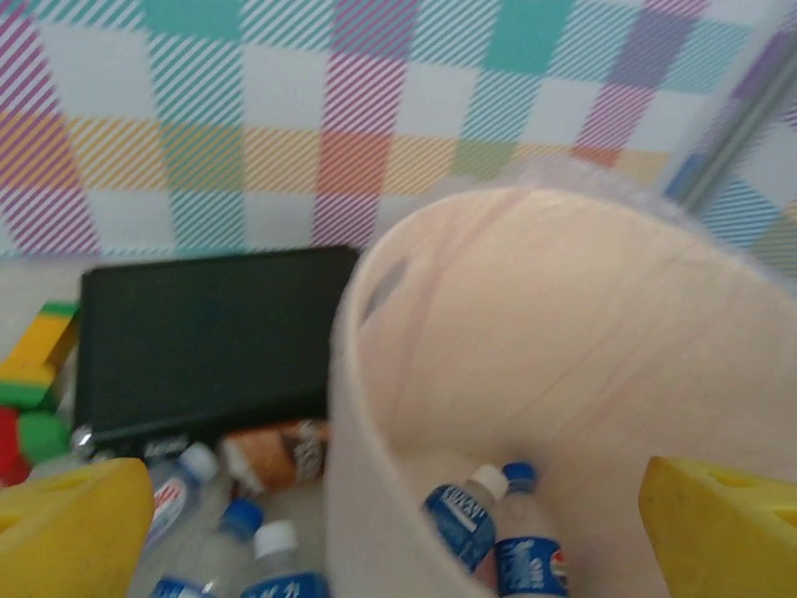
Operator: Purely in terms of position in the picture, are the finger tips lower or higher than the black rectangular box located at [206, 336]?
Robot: lower
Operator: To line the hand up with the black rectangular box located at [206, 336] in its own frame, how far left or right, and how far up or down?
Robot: 0.173 metres to the left / 0.158 metres down
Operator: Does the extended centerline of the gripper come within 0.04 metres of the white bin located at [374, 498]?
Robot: no
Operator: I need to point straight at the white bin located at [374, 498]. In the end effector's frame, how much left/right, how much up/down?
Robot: 0.006 metres to the left / 0.050 metres down
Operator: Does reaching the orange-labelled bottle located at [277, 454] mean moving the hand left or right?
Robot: left
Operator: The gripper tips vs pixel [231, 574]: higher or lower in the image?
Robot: higher
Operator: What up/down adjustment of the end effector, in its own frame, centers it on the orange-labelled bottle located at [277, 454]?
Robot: 0.214 metres down
